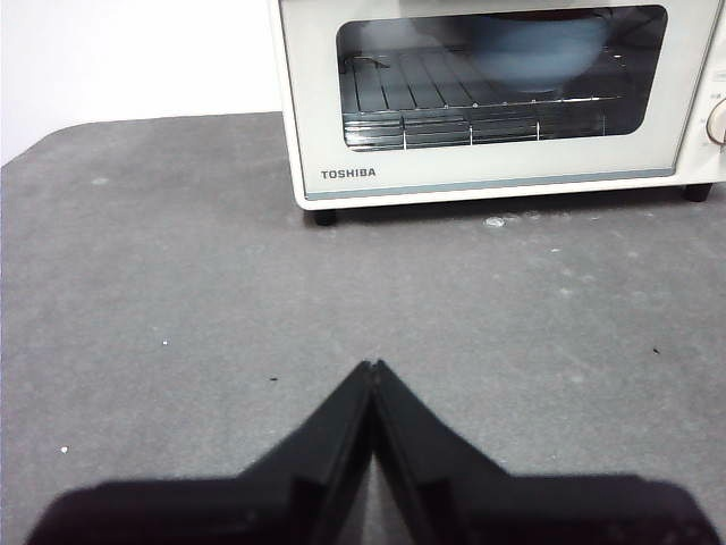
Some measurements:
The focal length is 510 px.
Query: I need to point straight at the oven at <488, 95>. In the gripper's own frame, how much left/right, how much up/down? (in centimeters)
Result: 8.2 to the right; 6.0 up
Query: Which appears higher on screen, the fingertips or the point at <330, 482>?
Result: the fingertips
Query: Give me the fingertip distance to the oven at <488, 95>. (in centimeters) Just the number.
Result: 30.2
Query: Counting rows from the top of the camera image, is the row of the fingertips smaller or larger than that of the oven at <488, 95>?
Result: larger
